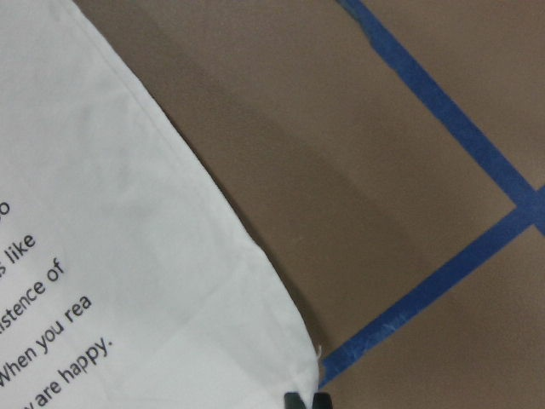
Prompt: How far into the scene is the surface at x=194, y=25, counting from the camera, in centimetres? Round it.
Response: 19 centimetres

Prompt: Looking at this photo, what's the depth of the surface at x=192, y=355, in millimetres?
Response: 197 millimetres

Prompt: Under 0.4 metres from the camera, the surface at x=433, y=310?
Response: yes

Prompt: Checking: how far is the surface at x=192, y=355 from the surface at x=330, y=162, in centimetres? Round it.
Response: 12 centimetres

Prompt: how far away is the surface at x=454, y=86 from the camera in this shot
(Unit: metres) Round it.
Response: 0.18 metres

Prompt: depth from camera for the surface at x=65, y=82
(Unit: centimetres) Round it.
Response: 21 centimetres

